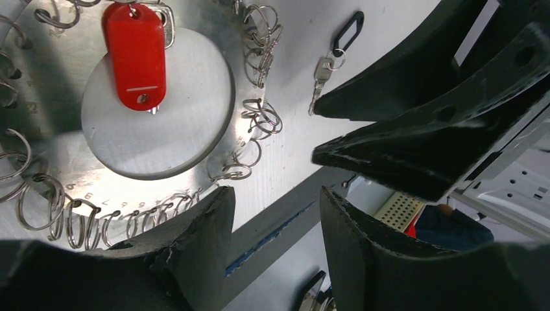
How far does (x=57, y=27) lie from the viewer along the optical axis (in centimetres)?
10.2

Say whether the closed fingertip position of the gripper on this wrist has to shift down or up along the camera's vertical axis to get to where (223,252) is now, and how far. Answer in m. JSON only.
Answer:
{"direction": "down", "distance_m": 0.022}

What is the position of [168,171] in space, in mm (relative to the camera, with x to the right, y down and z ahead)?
(-67, 8, 171)

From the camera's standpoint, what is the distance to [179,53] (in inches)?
5.54

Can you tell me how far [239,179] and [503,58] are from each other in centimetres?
17.8

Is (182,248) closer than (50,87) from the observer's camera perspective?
Yes

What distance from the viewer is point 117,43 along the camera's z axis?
113mm

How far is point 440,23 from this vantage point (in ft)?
0.509

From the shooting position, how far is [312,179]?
339 mm

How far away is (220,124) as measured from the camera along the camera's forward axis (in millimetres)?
184

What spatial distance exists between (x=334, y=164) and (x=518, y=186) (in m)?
0.339

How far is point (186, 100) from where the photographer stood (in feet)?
0.515

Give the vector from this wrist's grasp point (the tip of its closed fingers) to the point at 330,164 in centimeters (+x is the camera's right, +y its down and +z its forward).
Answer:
(3.4, -1.4, 2.9)

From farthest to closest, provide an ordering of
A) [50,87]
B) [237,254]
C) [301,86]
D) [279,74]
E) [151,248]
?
[237,254], [301,86], [279,74], [50,87], [151,248]

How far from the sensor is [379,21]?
279mm

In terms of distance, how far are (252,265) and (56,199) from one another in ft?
0.771

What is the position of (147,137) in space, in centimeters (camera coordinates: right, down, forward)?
(-7.0, -1.1, 15.0)

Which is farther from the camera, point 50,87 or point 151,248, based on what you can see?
point 50,87

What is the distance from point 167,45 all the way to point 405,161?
0.142 metres

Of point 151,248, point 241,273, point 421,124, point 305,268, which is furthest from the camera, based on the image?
point 305,268

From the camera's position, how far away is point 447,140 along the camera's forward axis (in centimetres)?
15.0

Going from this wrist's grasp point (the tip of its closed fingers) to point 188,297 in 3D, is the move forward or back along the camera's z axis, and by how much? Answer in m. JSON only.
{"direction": "back", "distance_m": 0.073}

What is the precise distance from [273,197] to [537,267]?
0.850ft

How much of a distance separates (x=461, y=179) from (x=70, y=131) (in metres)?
0.193

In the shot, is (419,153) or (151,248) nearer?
(151,248)

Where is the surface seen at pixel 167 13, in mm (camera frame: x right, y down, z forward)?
(-51, -66, 127)

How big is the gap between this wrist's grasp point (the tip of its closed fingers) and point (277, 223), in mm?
183
